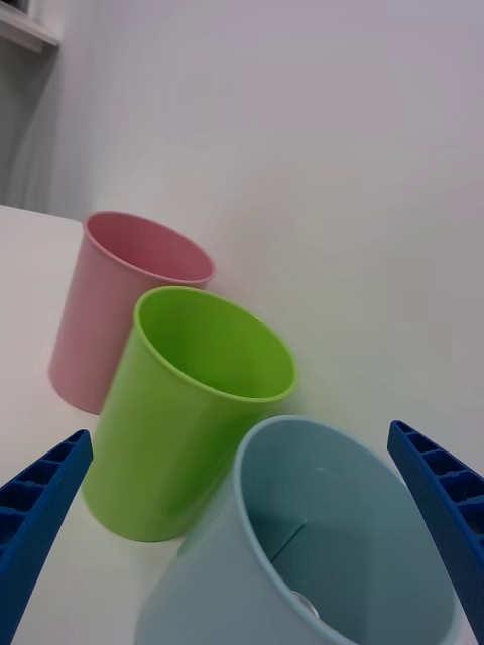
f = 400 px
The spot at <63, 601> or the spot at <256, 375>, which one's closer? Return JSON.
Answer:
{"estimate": "spot at <63, 601>"}
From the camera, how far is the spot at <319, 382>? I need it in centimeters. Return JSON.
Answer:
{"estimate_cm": 46.4}
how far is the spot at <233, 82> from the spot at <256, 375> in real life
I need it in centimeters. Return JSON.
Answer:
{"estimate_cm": 45.3}
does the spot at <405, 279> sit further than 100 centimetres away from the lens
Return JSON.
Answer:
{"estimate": false}
